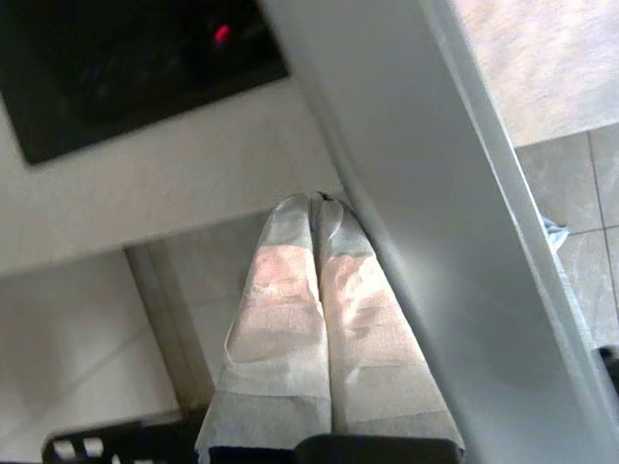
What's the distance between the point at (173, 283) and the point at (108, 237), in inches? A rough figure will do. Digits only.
29
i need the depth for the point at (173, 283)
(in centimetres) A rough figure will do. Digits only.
115
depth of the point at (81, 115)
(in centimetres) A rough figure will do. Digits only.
40
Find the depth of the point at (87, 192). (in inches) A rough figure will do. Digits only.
17
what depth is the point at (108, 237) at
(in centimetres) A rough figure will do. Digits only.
44
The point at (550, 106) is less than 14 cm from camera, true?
No
